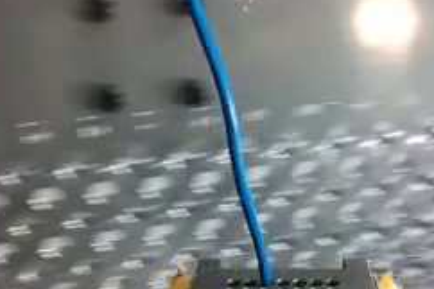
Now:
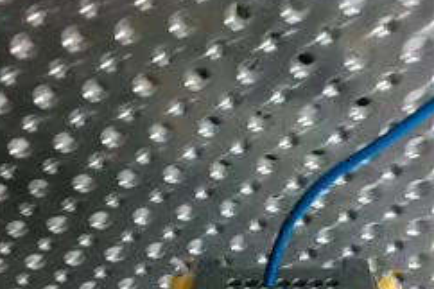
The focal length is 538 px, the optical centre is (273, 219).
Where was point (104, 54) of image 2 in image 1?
out of view
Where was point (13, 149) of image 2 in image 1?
out of view
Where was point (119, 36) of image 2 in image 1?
out of view
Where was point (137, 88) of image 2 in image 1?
out of view
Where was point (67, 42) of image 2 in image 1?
out of view
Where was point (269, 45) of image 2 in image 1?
out of view
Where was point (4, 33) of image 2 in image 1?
out of view
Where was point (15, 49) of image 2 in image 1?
out of view
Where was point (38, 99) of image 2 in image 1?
out of view
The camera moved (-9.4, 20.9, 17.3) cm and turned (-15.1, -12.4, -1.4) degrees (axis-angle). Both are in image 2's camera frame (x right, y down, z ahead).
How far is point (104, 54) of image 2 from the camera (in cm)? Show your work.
In image 1: out of view, so can't triangulate
Depth ~ 19.9 cm
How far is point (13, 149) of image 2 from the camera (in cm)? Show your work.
In image 1: out of view, so can't triangulate
Depth ~ 22.5 cm
